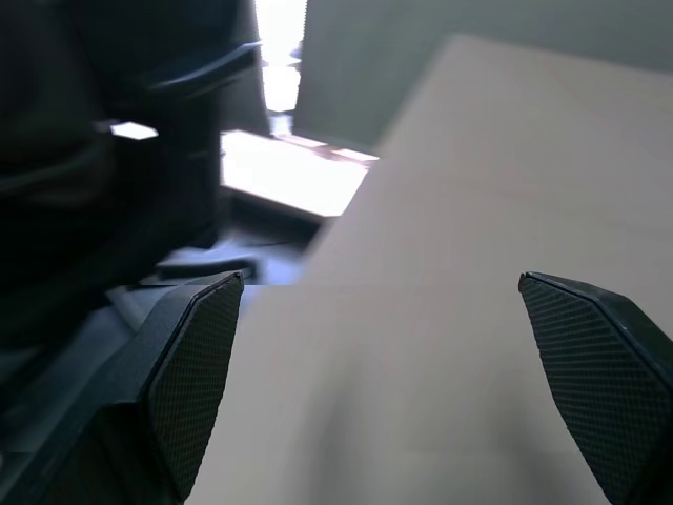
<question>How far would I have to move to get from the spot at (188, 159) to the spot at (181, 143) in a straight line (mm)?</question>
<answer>33 millimetres</answer>
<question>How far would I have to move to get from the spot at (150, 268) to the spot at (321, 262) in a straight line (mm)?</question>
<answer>677 millimetres</answer>
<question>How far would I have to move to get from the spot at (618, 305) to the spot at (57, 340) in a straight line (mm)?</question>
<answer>900 millimetres</answer>
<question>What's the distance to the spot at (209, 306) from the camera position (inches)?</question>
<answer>3.2 inches</answer>
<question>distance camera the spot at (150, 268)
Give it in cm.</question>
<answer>81.4 centimetres</answer>
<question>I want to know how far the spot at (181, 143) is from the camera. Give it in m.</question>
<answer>0.800 metres</answer>
